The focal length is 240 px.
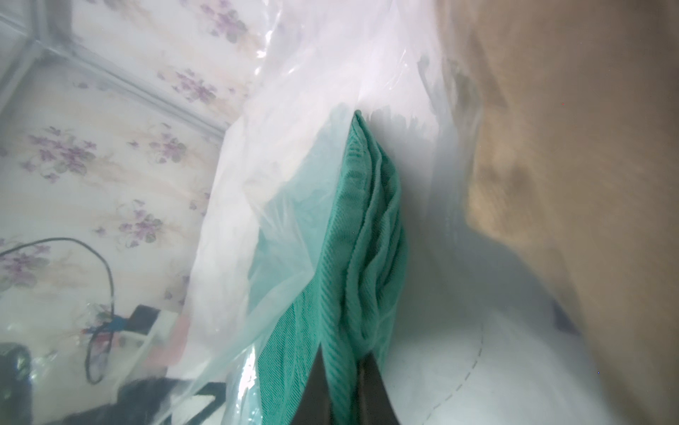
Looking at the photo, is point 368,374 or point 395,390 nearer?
point 368,374

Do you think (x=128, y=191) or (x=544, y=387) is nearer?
(x=544, y=387)

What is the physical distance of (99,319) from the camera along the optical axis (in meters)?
0.519

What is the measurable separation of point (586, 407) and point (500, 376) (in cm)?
3.3

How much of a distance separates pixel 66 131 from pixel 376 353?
2.588 ft

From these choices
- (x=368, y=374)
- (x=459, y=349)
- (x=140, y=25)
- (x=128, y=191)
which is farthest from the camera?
(x=128, y=191)

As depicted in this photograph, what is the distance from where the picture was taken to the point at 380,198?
145 mm

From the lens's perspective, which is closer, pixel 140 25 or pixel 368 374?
pixel 368 374

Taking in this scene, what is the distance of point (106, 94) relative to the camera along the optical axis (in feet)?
1.934

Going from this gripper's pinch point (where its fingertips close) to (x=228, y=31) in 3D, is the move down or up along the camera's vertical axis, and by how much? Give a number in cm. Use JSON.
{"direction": "up", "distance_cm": 40.2}

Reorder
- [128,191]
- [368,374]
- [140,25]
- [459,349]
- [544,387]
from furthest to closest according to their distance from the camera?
[128,191] → [140,25] → [459,349] → [544,387] → [368,374]

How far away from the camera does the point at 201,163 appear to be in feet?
2.376

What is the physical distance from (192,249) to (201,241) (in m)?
0.031

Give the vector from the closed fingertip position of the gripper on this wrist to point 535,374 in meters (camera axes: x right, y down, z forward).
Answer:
(0.100, 0.029, 0.029)

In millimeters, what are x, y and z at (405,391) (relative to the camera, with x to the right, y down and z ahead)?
(44, 117, 166)

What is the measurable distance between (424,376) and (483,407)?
3.5 cm

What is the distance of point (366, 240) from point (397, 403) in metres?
0.124

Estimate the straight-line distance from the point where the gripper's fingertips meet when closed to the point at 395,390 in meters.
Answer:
0.108

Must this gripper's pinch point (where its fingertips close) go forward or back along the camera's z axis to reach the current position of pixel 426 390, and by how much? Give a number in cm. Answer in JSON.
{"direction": "forward", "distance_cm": 6.2}

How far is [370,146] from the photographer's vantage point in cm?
16.5

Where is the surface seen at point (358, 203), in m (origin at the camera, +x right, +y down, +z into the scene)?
(0.009, -0.004, 0.134)

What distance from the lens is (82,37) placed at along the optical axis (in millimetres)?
521

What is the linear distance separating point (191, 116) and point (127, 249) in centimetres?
37.9

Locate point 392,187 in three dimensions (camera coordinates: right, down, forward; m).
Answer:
(0.031, -0.014, 0.148)

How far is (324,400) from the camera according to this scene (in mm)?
66

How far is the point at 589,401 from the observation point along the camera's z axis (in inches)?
4.32

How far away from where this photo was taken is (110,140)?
58.2 cm
